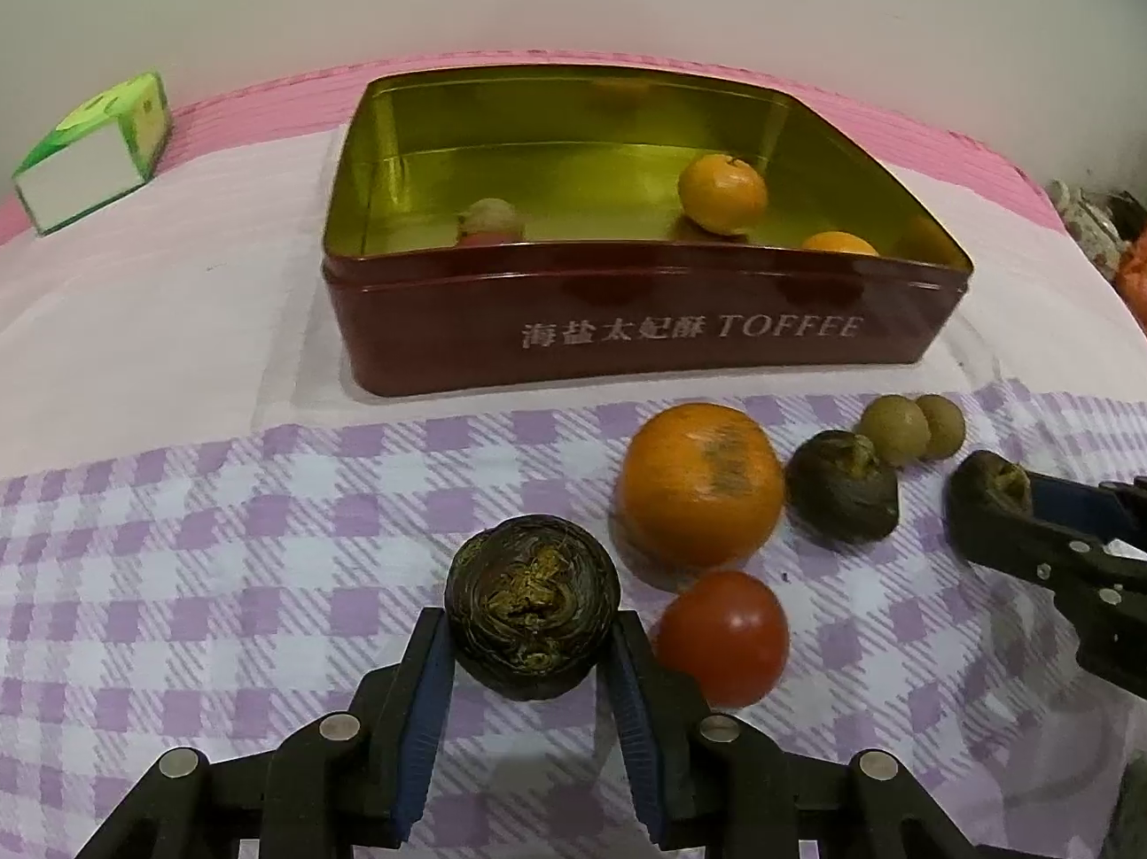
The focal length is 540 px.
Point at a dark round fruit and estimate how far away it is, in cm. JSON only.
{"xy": [531, 588], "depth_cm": 10.8}
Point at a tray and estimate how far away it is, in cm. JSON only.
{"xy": [614, 284], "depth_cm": 13.8}
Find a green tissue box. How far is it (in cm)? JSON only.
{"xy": [127, 149], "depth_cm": 23.1}
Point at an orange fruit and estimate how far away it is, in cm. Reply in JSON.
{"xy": [723, 192], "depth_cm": 19.4}
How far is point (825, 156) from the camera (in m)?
0.217
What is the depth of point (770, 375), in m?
0.174
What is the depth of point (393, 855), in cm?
9.8
